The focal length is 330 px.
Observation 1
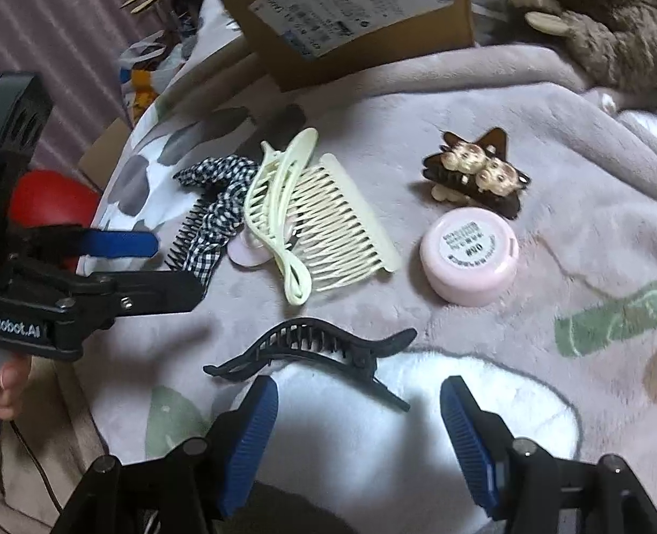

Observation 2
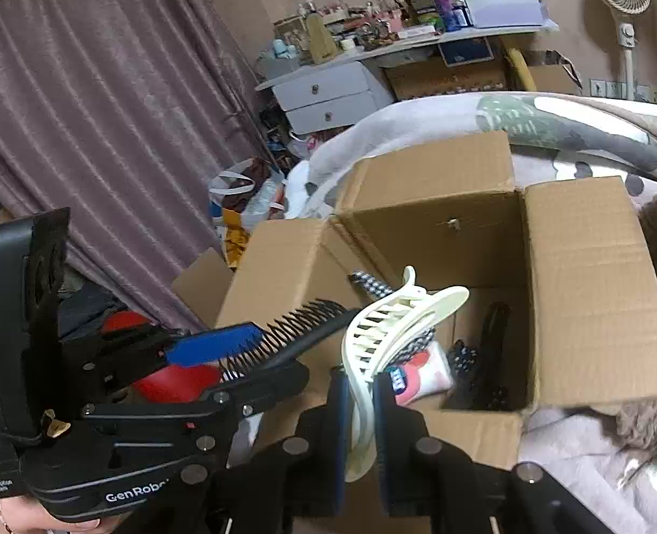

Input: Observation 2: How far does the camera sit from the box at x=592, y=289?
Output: 15.2 centimeters.
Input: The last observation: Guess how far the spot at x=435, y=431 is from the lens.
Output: I'd estimate 16.4 centimeters.
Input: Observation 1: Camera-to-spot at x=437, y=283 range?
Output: It's roughly 14.6 centimeters from the lens.
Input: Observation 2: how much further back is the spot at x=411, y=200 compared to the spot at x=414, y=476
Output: It's 21.2 centimeters deeper.
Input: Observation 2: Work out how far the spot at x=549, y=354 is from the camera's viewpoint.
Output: The camera is 15.2 centimeters from the spot at x=549, y=354.
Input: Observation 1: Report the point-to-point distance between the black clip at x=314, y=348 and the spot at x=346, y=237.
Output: 5.9 centimeters or so.
